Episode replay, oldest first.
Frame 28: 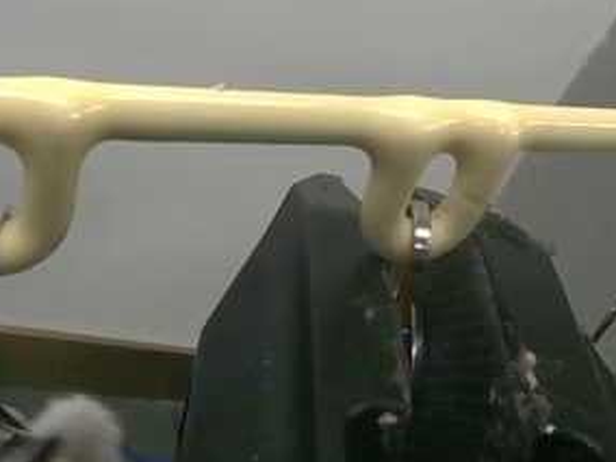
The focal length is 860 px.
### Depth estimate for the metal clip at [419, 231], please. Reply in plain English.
Depth: 0.080 m.

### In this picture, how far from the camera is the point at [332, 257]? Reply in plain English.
Maybe 0.076 m.

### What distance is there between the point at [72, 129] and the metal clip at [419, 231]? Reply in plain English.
It comes to 0.032 m.

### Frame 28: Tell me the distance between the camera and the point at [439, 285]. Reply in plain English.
Its depth is about 0.080 m.

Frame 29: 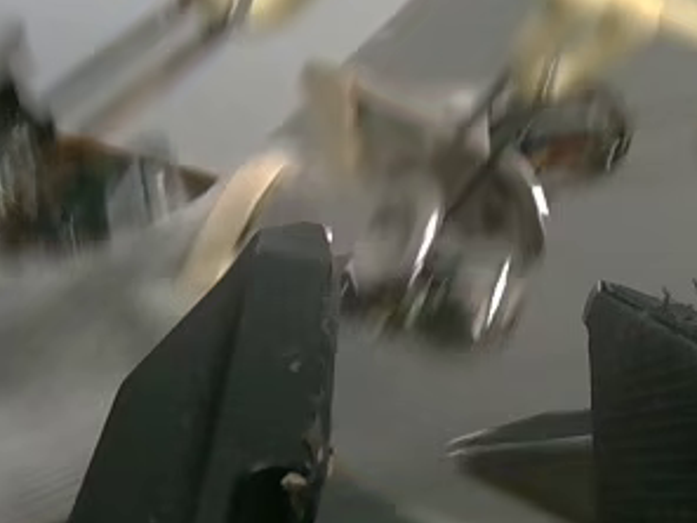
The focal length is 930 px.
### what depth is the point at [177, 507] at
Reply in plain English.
It's about 0.063 m away.

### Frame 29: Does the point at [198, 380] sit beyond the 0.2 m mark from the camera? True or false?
False.

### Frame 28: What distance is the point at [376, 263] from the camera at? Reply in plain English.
It's 0.076 m away.

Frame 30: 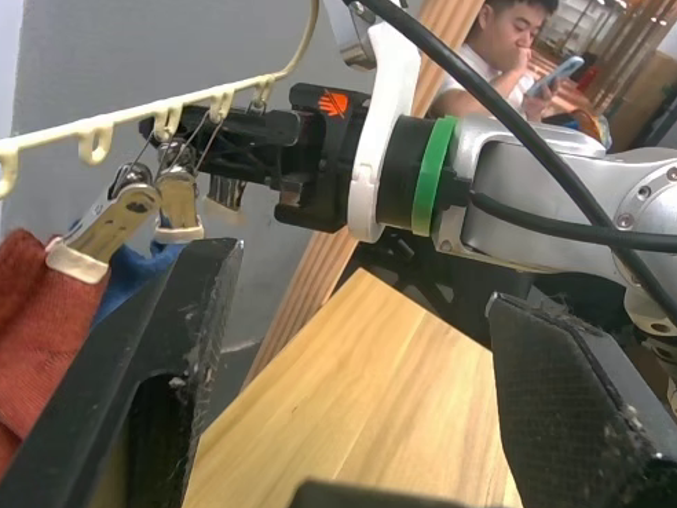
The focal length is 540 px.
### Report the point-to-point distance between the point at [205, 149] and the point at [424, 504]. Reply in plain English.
0.175 m

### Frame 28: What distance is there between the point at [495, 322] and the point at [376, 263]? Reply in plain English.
Looks like 0.011 m.

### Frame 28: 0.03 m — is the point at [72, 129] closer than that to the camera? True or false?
False.

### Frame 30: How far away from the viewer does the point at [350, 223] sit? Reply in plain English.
0.222 m.

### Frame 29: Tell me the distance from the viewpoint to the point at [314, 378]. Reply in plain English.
Roughly 0.072 m.

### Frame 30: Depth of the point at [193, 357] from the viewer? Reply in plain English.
Roughly 0.064 m.

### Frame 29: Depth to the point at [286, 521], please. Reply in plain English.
The depth is 0.067 m.

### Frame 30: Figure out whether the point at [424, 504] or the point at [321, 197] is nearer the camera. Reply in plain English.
The point at [424, 504] is nearer.

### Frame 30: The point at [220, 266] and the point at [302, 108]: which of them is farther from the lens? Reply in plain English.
Farther: the point at [302, 108]

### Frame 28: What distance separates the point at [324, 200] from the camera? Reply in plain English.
Estimated at 0.082 m.

